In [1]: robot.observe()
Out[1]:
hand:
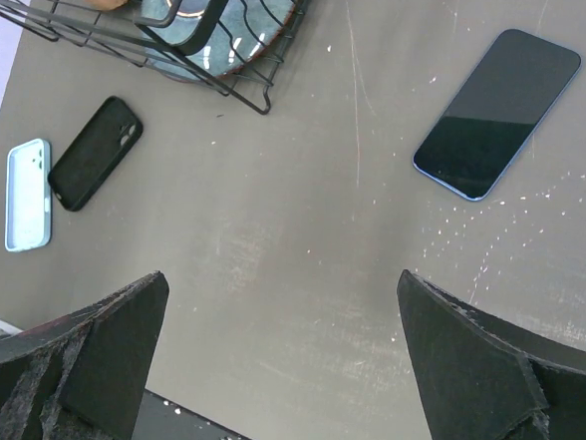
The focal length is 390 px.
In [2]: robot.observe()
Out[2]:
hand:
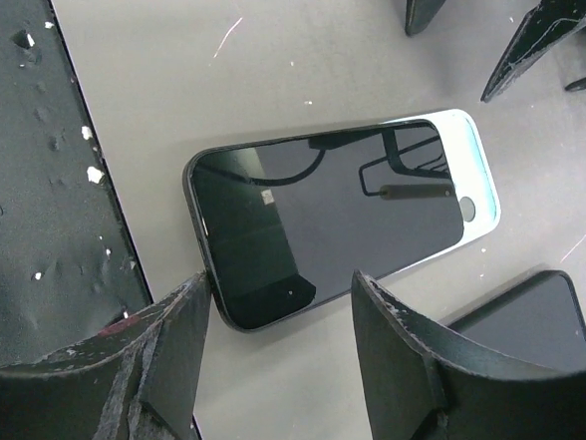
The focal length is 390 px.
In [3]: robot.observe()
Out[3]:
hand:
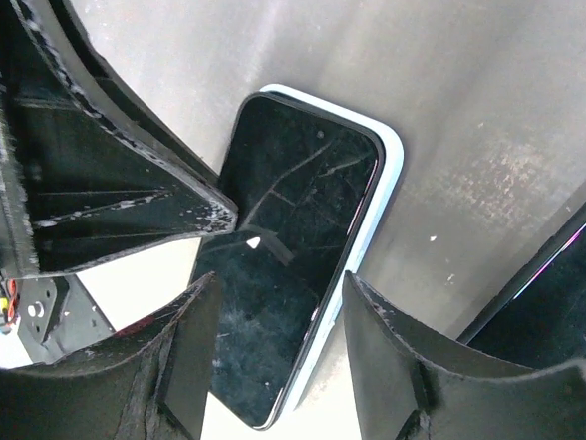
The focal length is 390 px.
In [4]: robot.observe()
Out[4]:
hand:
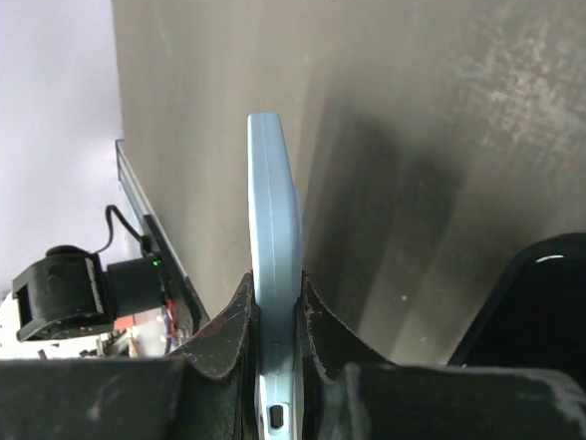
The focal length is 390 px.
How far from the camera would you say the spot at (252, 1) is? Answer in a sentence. The estimated depth of the spot at (252, 1) from the camera is 20.1 cm.
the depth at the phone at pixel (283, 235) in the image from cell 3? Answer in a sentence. The camera's distance to the phone at pixel (283, 235) in the image from cell 3 comes out to 16.8 cm.
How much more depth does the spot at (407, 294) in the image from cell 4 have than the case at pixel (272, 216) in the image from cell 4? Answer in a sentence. The depth of the spot at (407, 294) in the image from cell 4 exceeds that of the case at pixel (272, 216) in the image from cell 4 by 4.4 cm.
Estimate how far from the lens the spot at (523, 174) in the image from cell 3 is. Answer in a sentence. Seen from the camera, the spot at (523, 174) in the image from cell 3 lies at a depth of 13.0 cm.
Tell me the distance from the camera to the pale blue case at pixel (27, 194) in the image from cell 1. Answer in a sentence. From where the picture was taken, the pale blue case at pixel (27, 194) in the image from cell 1 is about 53.7 cm away.
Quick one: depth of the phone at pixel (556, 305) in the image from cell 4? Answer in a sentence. The z-distance from the camera to the phone at pixel (556, 305) in the image from cell 4 is 8.7 cm.
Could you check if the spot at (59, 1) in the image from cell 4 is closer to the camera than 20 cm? no
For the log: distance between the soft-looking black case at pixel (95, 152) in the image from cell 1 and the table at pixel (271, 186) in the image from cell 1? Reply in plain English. Straight-line distance, the soft-looking black case at pixel (95, 152) in the image from cell 1 to the table at pixel (271, 186) in the image from cell 1: 25.9 cm.
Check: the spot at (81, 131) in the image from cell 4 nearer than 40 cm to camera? no
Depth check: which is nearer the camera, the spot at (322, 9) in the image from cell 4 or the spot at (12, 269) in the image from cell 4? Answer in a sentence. Of the spot at (322, 9) in the image from cell 4 and the spot at (12, 269) in the image from cell 4, the lower depth value goes to the spot at (322, 9) in the image from cell 4.
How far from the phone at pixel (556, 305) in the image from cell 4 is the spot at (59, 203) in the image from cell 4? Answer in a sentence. The estimated distance from the phone at pixel (556, 305) in the image from cell 4 to the spot at (59, 203) in the image from cell 4 is 74.3 cm.
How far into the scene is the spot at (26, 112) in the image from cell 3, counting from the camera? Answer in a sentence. From the lens, the spot at (26, 112) in the image from cell 3 is about 10.8 cm away.
